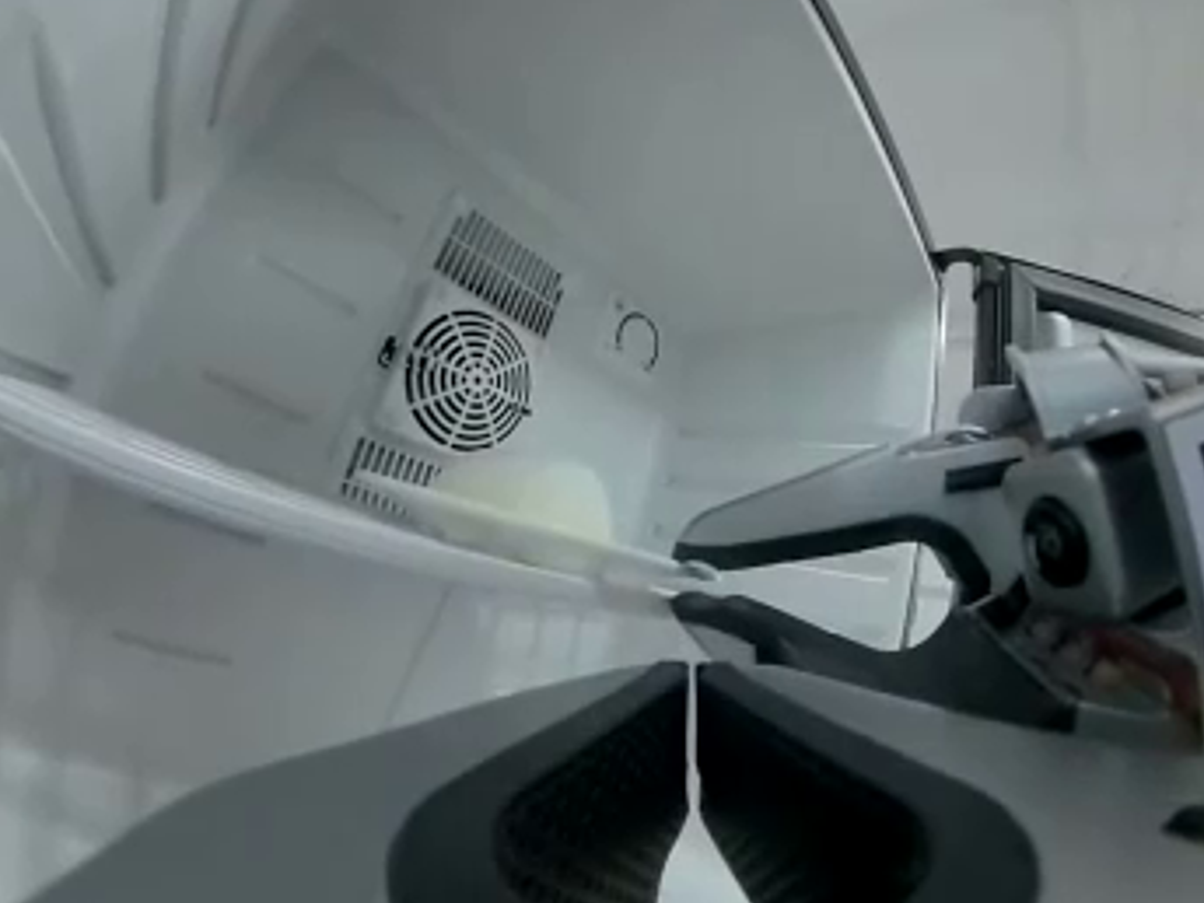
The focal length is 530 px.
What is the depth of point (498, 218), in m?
0.308
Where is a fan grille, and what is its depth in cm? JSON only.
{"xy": [467, 379], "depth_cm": 29.1}
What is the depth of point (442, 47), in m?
0.225
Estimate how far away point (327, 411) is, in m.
0.232
